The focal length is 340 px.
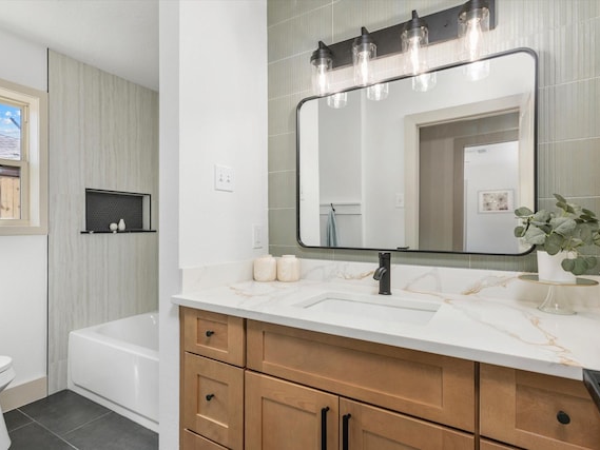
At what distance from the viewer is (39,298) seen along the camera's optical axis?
236cm

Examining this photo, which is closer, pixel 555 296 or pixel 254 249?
pixel 555 296

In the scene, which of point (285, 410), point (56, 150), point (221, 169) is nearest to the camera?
point (285, 410)

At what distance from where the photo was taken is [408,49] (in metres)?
1.44

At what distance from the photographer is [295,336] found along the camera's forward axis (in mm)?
1044

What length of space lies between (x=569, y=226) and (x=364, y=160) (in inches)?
32.5

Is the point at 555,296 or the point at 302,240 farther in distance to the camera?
the point at 302,240

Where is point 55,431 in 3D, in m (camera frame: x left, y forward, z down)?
(1.41, 1.97, 1.19)

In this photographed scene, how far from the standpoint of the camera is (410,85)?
57.1 inches

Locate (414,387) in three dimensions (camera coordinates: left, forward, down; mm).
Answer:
(-289, 849, 407)

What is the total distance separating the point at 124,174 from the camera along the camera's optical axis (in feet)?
9.64

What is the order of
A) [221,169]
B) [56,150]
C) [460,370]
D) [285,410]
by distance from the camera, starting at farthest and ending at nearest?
[56,150] → [221,169] → [285,410] → [460,370]

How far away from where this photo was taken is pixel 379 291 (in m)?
1.38

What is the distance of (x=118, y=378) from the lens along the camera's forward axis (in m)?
2.12

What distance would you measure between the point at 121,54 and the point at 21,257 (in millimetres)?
1584

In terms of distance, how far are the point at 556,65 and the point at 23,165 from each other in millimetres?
3016

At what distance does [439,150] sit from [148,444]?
6.94ft

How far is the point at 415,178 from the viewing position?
1426mm

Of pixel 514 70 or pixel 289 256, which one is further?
pixel 289 256

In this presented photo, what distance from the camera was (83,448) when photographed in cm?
182

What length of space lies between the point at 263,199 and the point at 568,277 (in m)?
1.34

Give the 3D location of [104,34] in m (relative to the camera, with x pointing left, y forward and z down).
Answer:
(1.28, 2.24, -1.26)

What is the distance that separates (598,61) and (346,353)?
125cm
